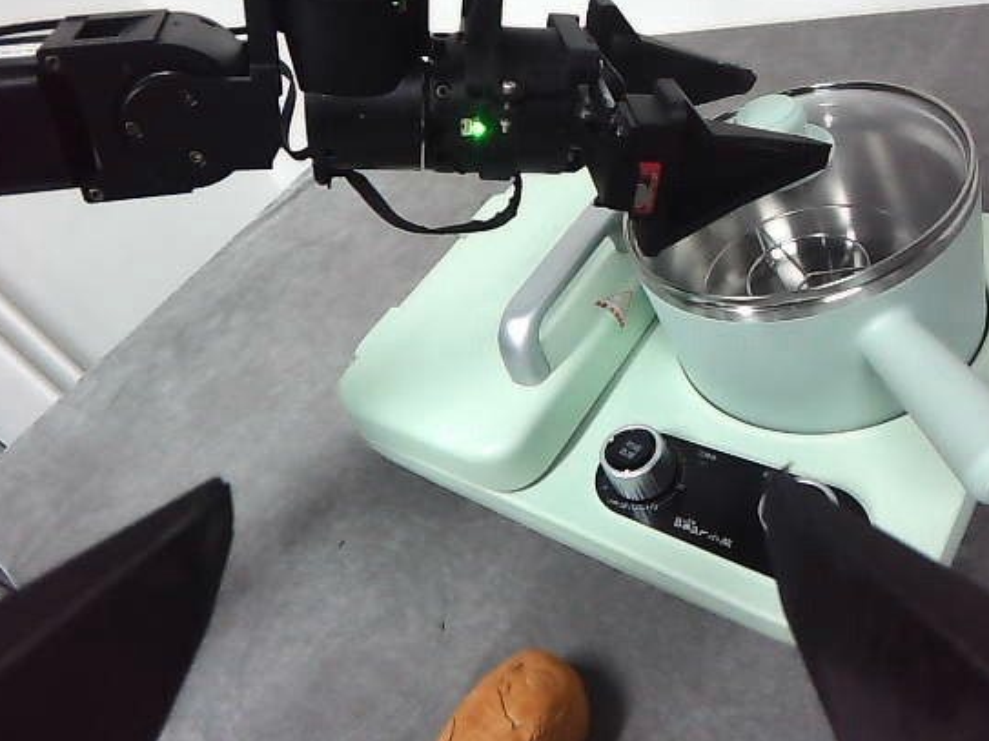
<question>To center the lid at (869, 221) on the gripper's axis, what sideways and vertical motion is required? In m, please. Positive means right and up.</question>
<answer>[+0.183, -0.037]</answer>
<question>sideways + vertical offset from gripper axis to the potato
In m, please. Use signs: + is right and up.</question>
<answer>[+0.014, -0.228]</answer>
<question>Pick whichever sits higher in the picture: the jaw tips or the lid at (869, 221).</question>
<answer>the lid at (869, 221)</answer>
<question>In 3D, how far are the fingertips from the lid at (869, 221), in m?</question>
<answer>0.345</answer>
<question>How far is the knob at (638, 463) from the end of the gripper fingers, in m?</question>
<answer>0.289</answer>
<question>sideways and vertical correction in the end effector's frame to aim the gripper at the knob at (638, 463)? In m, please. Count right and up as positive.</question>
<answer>[+0.068, -0.145]</answer>
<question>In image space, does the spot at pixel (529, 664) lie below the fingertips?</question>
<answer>yes</answer>
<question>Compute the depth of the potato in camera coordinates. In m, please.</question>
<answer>0.371</answer>
